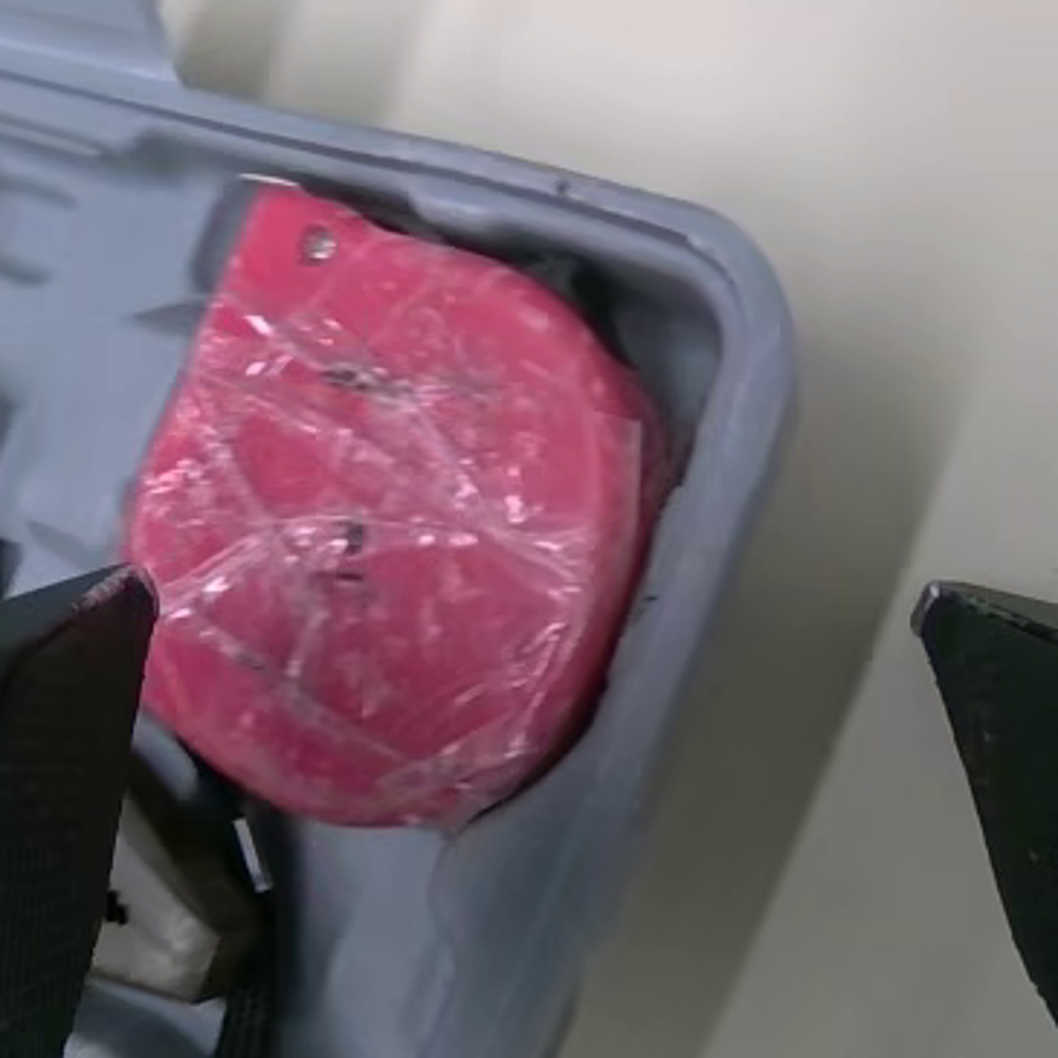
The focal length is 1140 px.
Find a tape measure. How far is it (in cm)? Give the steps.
Pixel: (401, 566)
Edge pixels: (280, 805), (492, 262)
Size in the image = √((492 - 280)² + (805 - 262)²) = 583 px
Real size ≈ 5.9 cm
Depth = focal length × real size / size in the image = 1140 × 5.9 / 583 = 11.5 cm
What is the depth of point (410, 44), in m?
0.15
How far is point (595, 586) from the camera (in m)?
0.10
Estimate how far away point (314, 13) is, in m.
0.15
